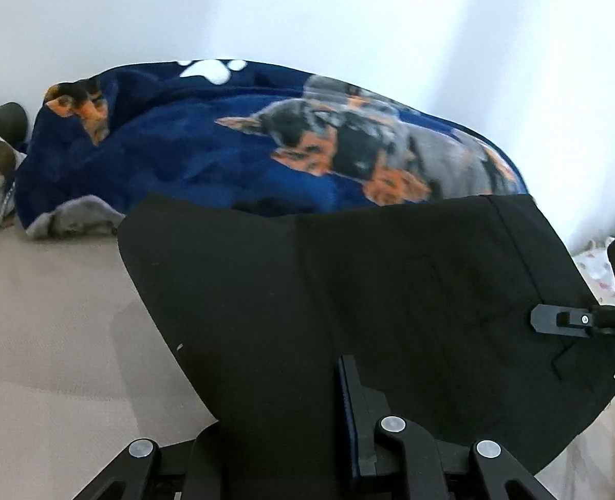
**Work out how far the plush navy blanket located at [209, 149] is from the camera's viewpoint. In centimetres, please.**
27.6

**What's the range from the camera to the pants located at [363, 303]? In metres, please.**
0.159

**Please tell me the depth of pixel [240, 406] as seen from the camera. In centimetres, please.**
10.0

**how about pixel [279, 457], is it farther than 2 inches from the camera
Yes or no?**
Yes

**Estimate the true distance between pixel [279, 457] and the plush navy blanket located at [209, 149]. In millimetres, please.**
263

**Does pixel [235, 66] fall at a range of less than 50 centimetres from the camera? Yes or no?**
Yes

